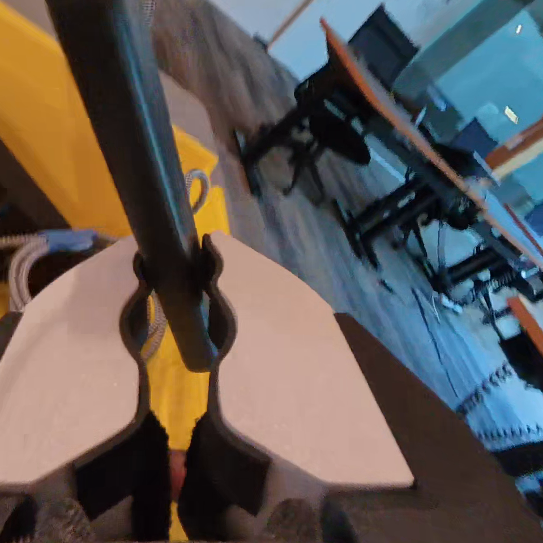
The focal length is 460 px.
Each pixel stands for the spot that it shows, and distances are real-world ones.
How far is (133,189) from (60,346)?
1.33 inches

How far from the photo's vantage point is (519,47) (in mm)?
5066

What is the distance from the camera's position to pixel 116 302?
0.093 metres

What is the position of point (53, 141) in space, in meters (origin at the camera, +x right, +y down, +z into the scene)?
(-0.147, -0.088, 0.282)

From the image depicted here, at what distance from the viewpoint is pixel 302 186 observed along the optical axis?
3.158 meters

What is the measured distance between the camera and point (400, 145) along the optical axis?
237.6 centimetres

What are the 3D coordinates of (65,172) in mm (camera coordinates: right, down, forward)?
(-145, -70, 296)

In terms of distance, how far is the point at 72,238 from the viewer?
0.766 ft

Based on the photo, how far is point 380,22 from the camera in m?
2.706

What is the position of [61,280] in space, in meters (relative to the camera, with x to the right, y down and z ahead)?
(-0.049, 0.002, 0.098)

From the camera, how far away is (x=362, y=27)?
2.688 m

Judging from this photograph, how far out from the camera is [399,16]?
5039 mm

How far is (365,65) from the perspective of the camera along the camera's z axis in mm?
2760
